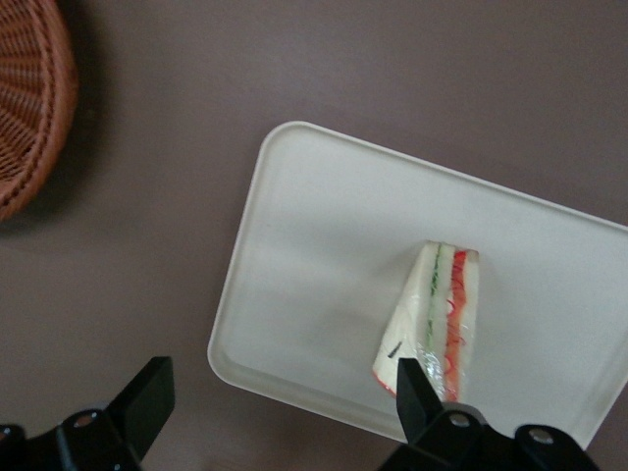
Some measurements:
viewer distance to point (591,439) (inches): 14
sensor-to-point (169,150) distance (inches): 14
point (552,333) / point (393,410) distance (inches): 7
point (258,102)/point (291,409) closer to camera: point (258,102)
